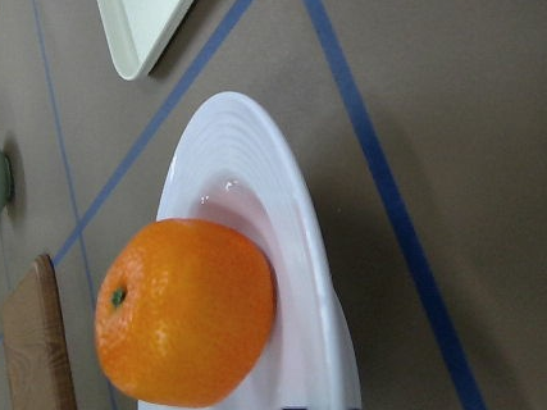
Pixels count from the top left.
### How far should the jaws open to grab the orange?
6.3 cm, roughly.

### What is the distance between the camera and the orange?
18.9 cm or so.

